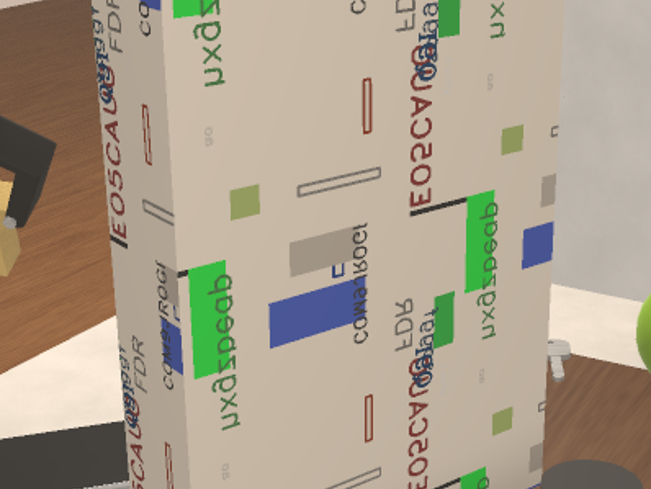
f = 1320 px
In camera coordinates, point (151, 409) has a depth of 21 in.
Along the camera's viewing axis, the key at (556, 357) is 31 in out.
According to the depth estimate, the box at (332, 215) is 21 in from the camera.
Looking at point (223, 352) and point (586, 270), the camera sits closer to point (223, 352).
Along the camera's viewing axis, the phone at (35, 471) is 26 in out.
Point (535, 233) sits 24 in from the camera.
